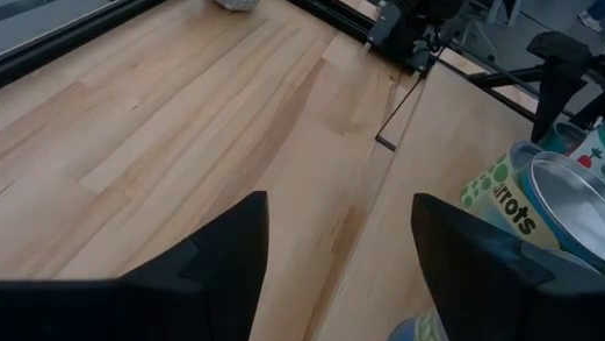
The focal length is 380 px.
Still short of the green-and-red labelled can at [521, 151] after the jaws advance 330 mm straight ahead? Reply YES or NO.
NO
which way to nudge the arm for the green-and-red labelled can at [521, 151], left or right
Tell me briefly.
right
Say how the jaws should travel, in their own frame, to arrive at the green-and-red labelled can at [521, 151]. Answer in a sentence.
Move 148 mm to the right, 44 mm down and 170 mm forward.
